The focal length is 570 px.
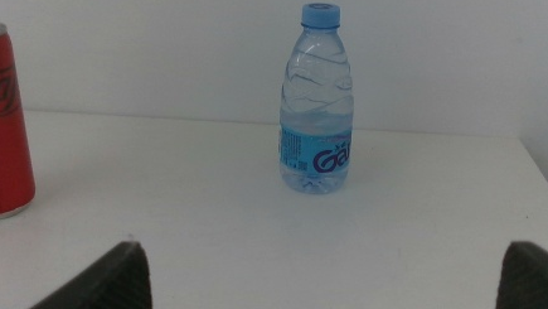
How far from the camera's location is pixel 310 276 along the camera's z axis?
0.413 meters

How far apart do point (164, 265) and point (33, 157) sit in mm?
230

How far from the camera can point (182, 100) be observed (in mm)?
650

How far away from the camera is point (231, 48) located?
61.6 centimetres

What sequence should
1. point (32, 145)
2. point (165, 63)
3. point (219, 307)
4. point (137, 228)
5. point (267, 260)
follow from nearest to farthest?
1. point (219, 307)
2. point (267, 260)
3. point (137, 228)
4. point (32, 145)
5. point (165, 63)

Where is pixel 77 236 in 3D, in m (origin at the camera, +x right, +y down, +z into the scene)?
(-0.153, 0.064, 0.452)

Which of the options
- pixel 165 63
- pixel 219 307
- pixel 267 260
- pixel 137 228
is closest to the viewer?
pixel 219 307

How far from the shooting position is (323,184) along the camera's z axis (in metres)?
0.510

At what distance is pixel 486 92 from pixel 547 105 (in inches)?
2.68

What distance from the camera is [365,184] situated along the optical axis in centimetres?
53.7

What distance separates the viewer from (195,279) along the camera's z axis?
0.408 meters

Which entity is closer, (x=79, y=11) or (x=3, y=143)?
(x=3, y=143)

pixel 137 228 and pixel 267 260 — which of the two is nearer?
pixel 267 260

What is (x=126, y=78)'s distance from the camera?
0.643 metres

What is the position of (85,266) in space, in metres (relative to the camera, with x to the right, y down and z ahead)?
(-0.136, 0.081, 0.418)

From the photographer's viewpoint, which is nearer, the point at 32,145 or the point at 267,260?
the point at 267,260

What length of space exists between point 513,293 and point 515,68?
0.549 metres

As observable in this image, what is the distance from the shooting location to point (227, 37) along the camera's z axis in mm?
611

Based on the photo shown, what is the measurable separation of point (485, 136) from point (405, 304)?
1.048 ft

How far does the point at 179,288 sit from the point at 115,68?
0.324 m

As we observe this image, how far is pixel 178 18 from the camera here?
23.85 inches

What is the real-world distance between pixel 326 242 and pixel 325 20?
0.180 metres

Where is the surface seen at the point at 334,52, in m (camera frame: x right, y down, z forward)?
(0.051, -0.086, 0.476)
